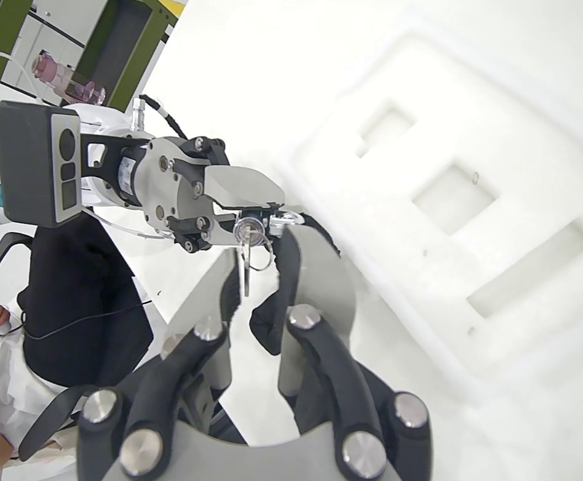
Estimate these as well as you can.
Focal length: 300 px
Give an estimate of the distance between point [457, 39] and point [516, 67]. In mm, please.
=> ~60 millimeters
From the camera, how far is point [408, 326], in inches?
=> ~11 inches
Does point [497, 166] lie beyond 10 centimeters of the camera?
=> Yes
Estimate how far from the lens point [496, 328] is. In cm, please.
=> ~24 centimeters
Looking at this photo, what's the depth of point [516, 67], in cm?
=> ~28 centimeters
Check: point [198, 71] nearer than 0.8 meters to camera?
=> Yes
